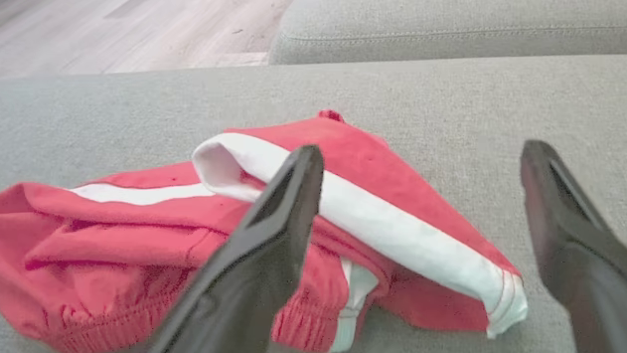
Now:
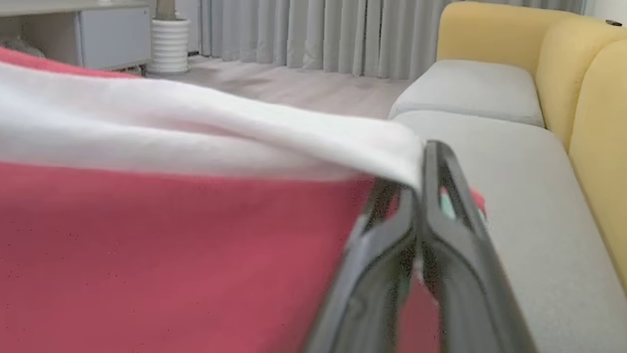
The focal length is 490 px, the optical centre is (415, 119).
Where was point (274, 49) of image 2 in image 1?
out of view
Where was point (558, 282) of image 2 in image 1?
out of view
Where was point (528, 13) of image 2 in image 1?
out of view
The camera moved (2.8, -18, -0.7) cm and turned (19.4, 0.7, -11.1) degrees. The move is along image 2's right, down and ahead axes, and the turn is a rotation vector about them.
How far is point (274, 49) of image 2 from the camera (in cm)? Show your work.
In image 1: out of view, so can't triangulate
Depth by eye ≈ 399.0 cm
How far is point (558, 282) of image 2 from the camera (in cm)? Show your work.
In image 1: out of view, so can't triangulate
Depth by eye ≈ 73.4 cm
